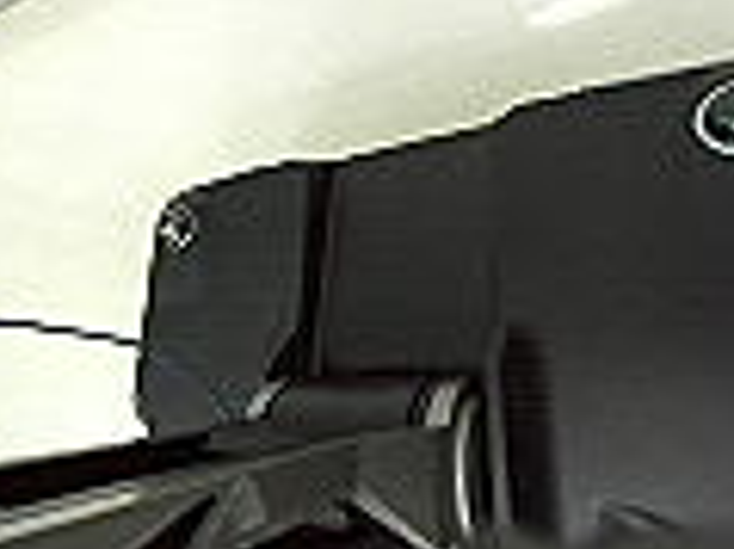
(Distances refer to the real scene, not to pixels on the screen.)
(1) The spot at (595,169) is how far from the spot at (576,527)? No need to be exact.
Solution: 261 millimeters
(2) Now determine: the spot at (434,21) or the spot at (484,188), which is farther from the camera?
Solution: the spot at (434,21)
(3) depth of the spot at (576,527)
No need to be exact.
Solution: 390 millimeters
